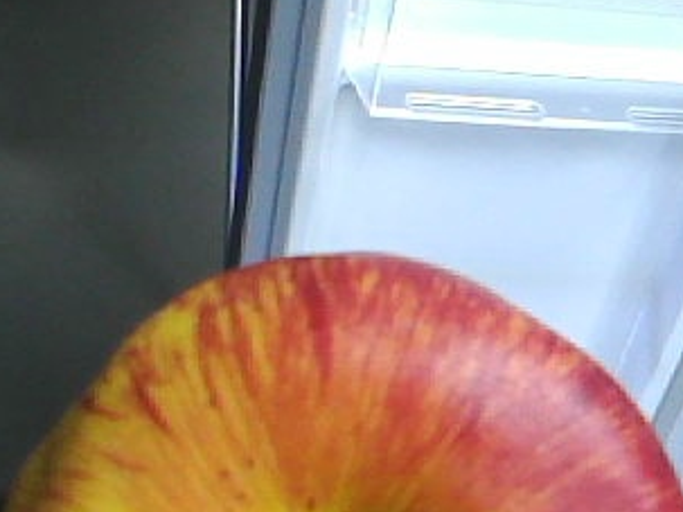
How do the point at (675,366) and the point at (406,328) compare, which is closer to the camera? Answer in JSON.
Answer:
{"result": "point at (406,328)"}
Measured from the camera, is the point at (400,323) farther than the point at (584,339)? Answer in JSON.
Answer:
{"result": false}
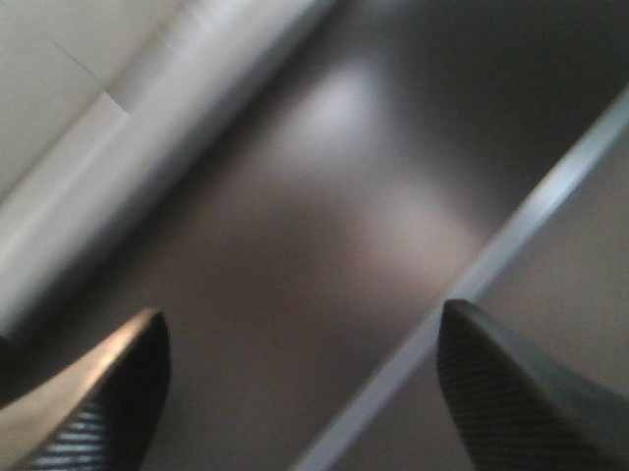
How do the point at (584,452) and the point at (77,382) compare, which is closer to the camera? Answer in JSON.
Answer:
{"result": "point at (584,452)"}
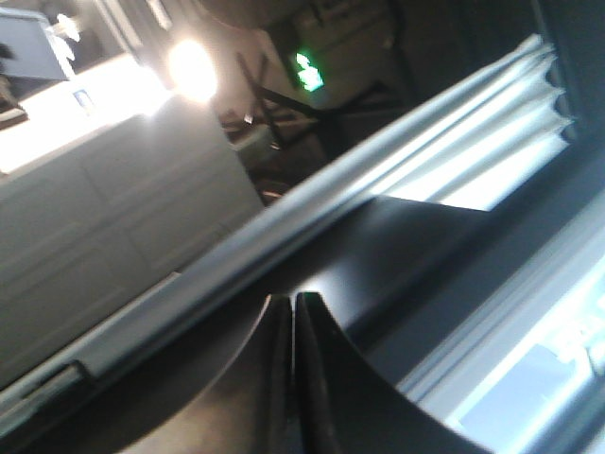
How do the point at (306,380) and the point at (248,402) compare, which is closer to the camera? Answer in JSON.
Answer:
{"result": "point at (248,402)"}
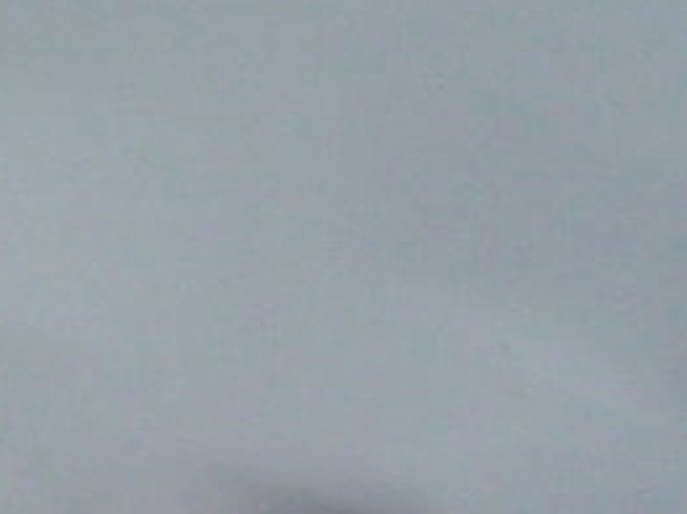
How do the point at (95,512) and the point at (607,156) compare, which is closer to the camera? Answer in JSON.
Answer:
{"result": "point at (607,156)"}
